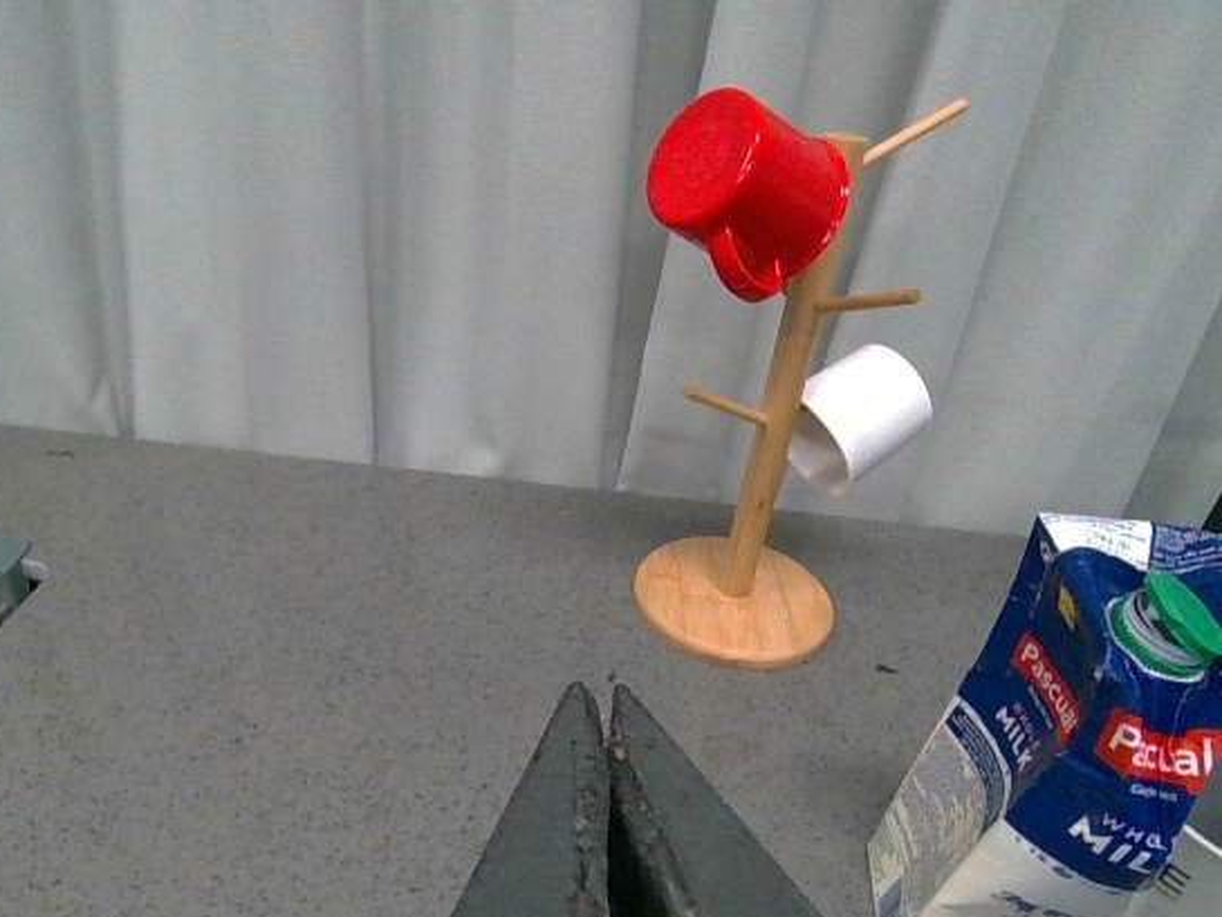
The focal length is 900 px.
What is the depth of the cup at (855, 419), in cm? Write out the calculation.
Real size ≈ 6.2 cm
Edge pixels: (817, 374), (887, 456)
Size in pixels = √((887 − 817)² + (456 − 374)²) = 108 px
Distance from the camera = focal length × real size / size in pixels = 900 × 6.2 / 108 = 51.7 cm
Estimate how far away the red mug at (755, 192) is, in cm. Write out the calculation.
Real size ≈ 9.2 cm
Edge pixels: (679, 117), (817, 254)
Size in pixels = √((817 − 679)² + (254 − 117)²) = 194 px
Distance from the camera = focal length × real size / size in pixels = 900 × 9.2 / 194 = 42.7 cm
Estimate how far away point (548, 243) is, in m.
0.613
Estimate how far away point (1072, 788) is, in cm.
29.3
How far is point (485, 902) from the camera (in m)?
0.067
